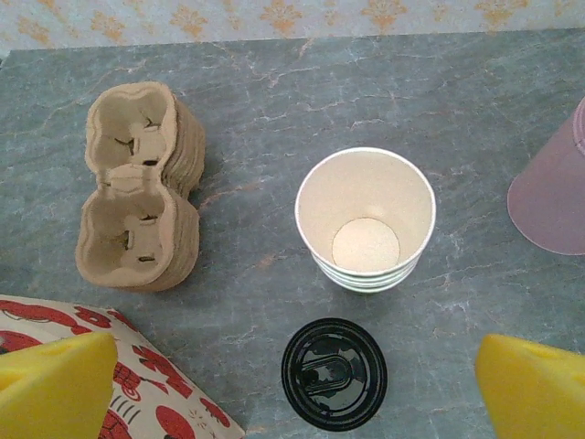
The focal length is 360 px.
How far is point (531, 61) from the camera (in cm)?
44.8
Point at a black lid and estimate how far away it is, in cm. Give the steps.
Location: (334, 372)
Edge pixels: (281, 374), (387, 374)
Apparent span = 387 - 281 = 106 px
Real span: about 9.0 cm
Distance = focal length * real span / apparent span = 360 * 9.0 / 106 = 30.6 cm
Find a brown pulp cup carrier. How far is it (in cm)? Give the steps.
Location: (139, 235)
Edge pixels: (133, 290), (151, 82)
Apparent span = sqrt((151 - 133)^2 + (290 - 82)^2) = 209 px
Real span: about 21.7 cm
Distance = focal length * real span / apparent span = 360 * 21.7 / 209 = 37.4 cm
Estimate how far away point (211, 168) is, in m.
0.47
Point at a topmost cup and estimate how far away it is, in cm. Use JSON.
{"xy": [364, 208], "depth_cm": 32.1}
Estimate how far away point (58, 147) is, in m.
0.53
